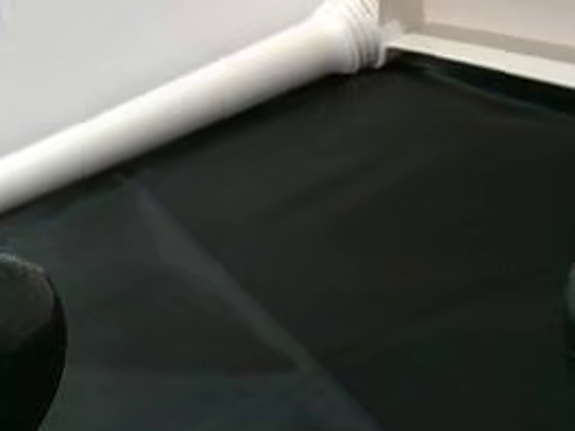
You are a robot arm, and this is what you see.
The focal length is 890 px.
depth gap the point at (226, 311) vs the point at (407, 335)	54 mm
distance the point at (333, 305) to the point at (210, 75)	283 mm
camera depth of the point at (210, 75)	613 mm
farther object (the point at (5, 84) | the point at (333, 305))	the point at (5, 84)
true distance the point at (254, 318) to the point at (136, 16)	321 mm
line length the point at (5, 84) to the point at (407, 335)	395 mm
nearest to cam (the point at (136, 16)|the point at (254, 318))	the point at (254, 318)
